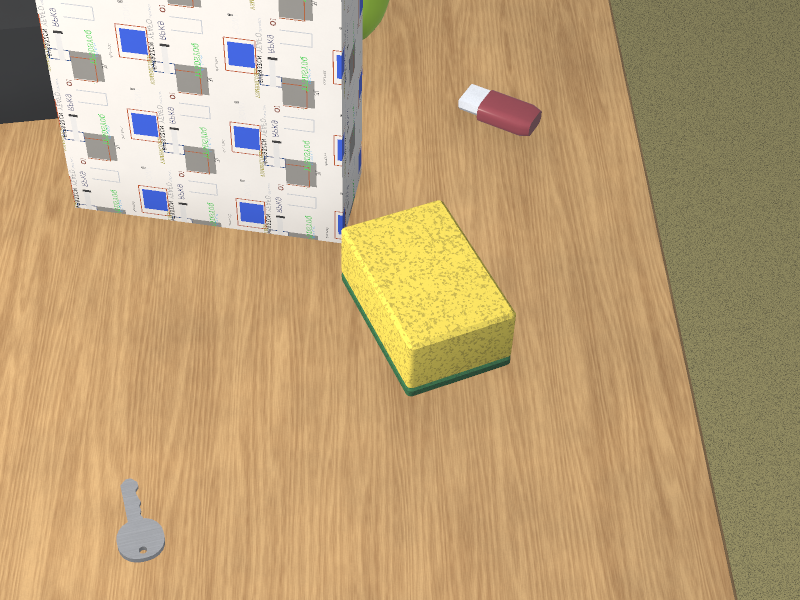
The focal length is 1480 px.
The point at (350, 9) sits 0.755 m from the camera.
In this image, the depth of the plug at (501, 110) is roughly 0.909 m.
In terms of distance to the camera, between the point at (797, 348) and the point at (51, 247) the larger belongs to the point at (797, 348).
The estimated depth of the sponge at (427, 297) from the camera is 0.766 m.
Going straight from the plug at (501, 110) to the sponge at (427, 297) covers 0.190 m.
The key at (138, 529) lies at roughly 0.712 m from the camera.
The direct distance between the point at (51, 247) and the key at (138, 529) works out to 0.203 m.
From the viewpoint of this photo, the point at (376, 128) is 0.915 m away.
